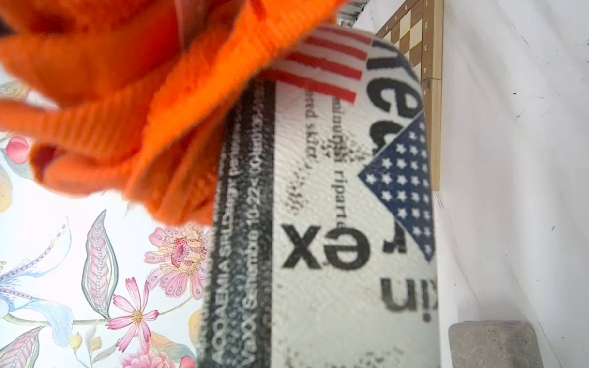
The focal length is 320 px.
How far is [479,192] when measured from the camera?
0.975ft

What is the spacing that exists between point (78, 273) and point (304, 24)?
62.3 centimetres

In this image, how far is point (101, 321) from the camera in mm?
552

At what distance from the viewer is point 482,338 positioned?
0.786 feet

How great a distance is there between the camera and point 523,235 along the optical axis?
0.25 meters

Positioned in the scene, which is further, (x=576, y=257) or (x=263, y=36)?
(x=576, y=257)

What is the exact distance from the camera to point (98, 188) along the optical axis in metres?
0.09

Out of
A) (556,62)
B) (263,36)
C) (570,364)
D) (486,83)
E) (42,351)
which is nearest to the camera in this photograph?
(263,36)

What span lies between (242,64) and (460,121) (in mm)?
324

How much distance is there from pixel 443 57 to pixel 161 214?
0.37 meters

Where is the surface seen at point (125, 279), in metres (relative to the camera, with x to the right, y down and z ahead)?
(-0.280, 0.152, 0.568)

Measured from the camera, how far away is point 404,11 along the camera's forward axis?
1.419 feet

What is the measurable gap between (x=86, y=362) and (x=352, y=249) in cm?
62.9

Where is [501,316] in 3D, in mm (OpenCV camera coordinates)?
(179, 107, 261)

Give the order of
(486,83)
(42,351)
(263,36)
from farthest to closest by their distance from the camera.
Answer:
1. (42,351)
2. (486,83)
3. (263,36)

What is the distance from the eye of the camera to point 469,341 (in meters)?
0.25

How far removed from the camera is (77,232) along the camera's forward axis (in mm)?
563

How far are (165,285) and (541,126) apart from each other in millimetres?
574

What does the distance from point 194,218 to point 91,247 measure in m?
0.57

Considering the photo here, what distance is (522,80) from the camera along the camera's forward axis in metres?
0.26

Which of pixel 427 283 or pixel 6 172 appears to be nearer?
pixel 427 283

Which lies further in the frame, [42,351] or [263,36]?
[42,351]

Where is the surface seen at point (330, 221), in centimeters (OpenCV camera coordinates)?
(0.9, 0.9, 7.9)
